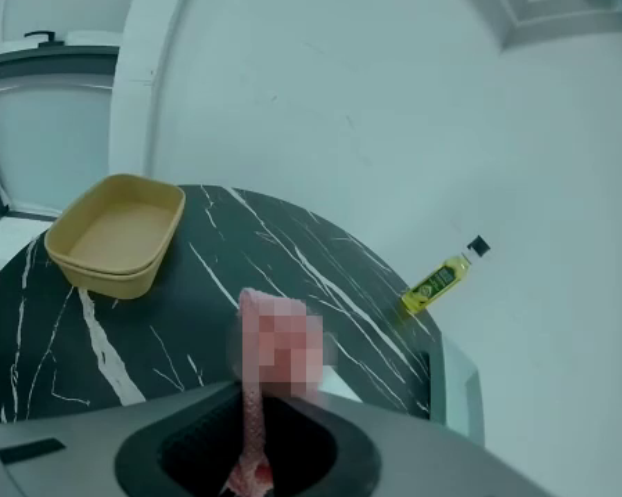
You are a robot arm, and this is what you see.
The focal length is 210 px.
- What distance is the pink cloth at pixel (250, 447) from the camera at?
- Approximately 7.3 centimetres.
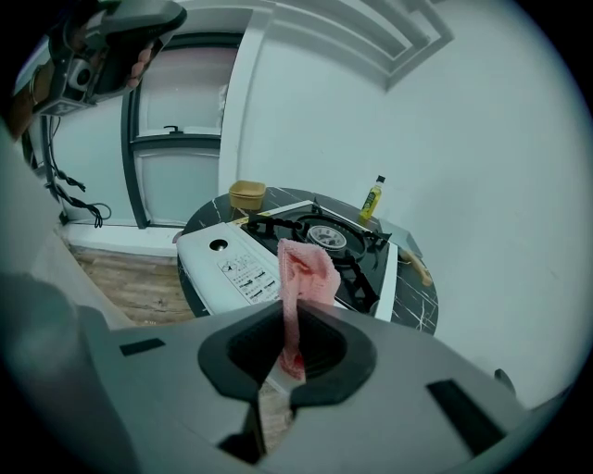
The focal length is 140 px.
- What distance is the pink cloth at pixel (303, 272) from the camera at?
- Approximately 10.6 centimetres.
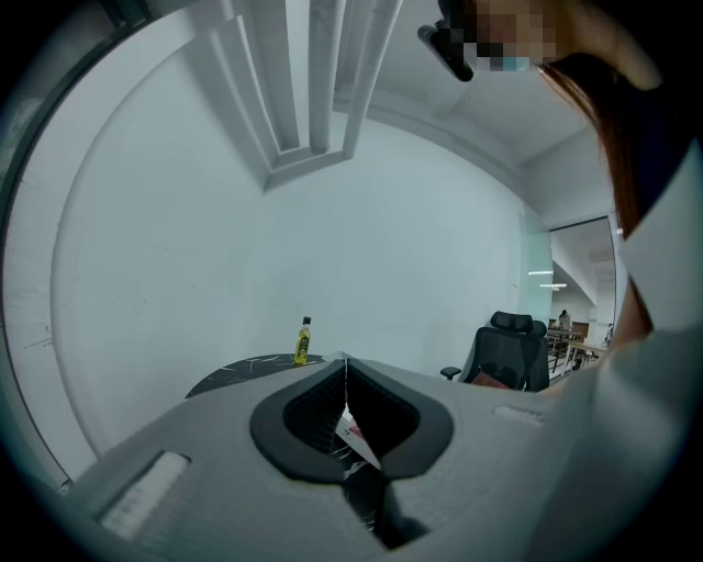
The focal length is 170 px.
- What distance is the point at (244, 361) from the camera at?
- Approximately 55.5 centimetres.
